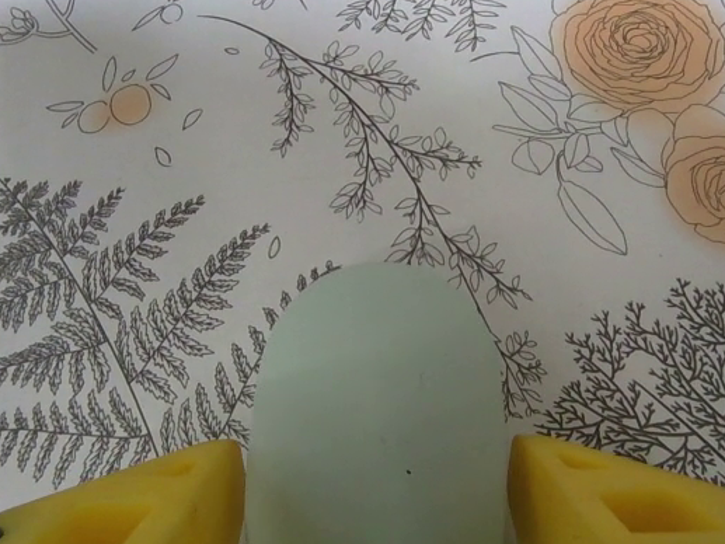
> Give me the depth of the charging case @ x=379, y=369. In centimeters, please.
about 8.5 centimetres
> Work out whether the tabletop @ x=269, y=131 or the spot at x=240, y=525 is the more distant one.
the tabletop @ x=269, y=131
> the spot at x=320, y=171 further than 7 centimetres from cam
(Y/N)
Y
> Would you say the spot at x=223, y=347 sits under 30 centimetres away from the camera? (Y/N)
Y
> How far from the camera would you say the spot at x=359, y=473 is, in centimeters?
about 8.1 centimetres
> How far from the camera would you say the spot at x=515, y=45 is, in centimeters?
about 13.5 centimetres
> is the camera less than 20 centimetres away from the spot at x=163, y=468
(Y/N)
Y
> what is distance of the spot at x=696, y=372 to the camera
In centimeters, please.
about 10.6 centimetres
